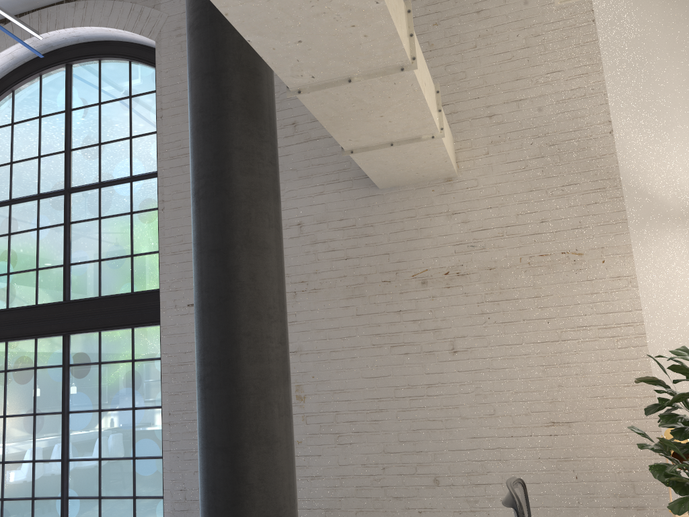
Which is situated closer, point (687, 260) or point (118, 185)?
point (687, 260)

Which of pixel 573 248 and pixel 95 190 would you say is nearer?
pixel 573 248

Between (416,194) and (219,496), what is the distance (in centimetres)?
251

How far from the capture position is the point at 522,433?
3.99m

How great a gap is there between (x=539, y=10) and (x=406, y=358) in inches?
107

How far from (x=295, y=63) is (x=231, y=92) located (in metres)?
0.90

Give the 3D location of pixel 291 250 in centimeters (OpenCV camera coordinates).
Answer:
(-42, -14, 469)

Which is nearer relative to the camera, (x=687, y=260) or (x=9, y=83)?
(x=687, y=260)

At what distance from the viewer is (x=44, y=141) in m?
6.05

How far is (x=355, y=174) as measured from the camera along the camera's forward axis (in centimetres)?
462

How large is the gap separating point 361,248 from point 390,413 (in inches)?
48.6

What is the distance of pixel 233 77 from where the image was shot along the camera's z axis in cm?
344

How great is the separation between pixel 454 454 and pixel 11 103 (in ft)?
18.5

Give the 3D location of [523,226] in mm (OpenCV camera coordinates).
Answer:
(1253, -289, 4186)

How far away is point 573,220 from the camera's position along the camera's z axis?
4.09 m

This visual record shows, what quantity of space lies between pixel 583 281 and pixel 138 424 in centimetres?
385

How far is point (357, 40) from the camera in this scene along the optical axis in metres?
2.48

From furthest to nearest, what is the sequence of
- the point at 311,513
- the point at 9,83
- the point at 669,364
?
the point at 9,83, the point at 311,513, the point at 669,364

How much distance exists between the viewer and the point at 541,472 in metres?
3.92

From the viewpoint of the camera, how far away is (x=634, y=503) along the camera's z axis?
373 centimetres

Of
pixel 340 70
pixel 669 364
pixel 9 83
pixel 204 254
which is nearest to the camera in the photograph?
pixel 340 70

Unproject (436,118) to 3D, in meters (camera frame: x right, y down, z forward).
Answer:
(0.53, -0.86, 3.45)

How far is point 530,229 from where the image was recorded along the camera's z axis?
4.17 meters
